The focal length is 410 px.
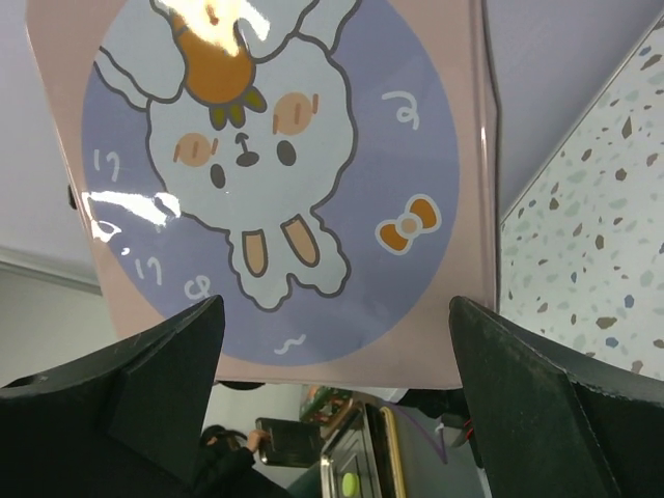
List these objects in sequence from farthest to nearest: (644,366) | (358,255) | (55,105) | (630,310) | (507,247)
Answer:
1. (507,247)
2. (630,310)
3. (644,366)
4. (55,105)
5. (358,255)

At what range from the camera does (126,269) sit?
0.187 metres

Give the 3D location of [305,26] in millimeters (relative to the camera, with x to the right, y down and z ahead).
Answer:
(-12, -77, 136)

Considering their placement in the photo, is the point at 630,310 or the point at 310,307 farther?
the point at 630,310

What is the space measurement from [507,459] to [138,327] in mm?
168

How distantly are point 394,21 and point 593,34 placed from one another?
63.9 cm

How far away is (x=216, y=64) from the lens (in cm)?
14.9

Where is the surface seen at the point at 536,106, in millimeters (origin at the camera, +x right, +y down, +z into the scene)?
(319, -242, 657)

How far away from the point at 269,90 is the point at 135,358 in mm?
102

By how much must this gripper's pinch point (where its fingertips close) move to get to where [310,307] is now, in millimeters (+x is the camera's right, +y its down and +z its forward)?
(-10, 3, 15)

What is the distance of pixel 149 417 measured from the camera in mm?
90

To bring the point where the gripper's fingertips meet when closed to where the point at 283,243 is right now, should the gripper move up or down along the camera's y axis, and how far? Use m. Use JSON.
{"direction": "up", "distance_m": 0.023}

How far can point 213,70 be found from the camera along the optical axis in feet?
0.494

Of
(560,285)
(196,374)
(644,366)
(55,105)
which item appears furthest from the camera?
(560,285)

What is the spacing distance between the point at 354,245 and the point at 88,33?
5.38 inches

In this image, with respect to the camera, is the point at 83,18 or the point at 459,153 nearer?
the point at 459,153

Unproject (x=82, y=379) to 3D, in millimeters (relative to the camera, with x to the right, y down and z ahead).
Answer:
(-47, 22, 73)

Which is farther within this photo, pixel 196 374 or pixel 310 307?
pixel 310 307

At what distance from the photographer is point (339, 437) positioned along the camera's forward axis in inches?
38.49

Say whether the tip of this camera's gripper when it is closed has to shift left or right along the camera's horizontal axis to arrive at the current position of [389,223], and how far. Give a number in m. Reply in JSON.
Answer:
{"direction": "right", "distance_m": 0.019}

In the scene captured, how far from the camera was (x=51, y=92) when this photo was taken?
0.173 metres

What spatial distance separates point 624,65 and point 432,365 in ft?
2.092

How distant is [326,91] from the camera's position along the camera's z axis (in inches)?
5.50

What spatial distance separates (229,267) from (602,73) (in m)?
0.700

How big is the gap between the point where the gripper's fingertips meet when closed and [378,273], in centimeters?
1.9

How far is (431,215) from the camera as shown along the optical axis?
14.1 cm

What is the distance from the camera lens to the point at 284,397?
1.039 meters
